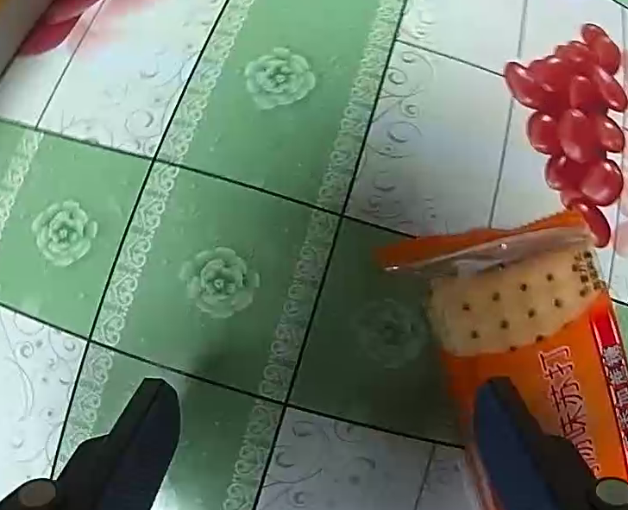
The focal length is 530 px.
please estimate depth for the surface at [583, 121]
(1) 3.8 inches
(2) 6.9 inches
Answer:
2
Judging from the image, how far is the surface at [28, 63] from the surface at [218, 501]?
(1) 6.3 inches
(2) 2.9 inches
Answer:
1
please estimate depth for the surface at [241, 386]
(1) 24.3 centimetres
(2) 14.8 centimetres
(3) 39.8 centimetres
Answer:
2
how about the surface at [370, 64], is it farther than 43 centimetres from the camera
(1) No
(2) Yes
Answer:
1
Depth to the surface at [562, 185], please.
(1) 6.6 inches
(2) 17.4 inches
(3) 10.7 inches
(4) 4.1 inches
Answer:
1
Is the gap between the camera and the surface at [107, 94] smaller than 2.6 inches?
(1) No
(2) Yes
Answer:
1
